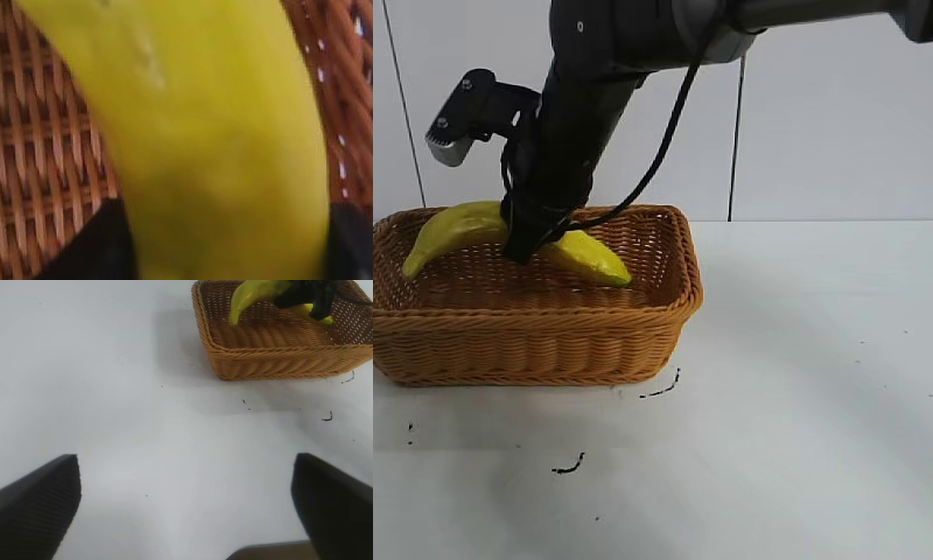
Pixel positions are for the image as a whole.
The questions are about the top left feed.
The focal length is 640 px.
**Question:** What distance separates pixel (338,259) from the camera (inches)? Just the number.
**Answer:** 4.1

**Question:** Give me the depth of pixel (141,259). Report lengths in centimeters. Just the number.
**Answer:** 10.2

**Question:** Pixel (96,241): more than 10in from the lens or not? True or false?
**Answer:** false

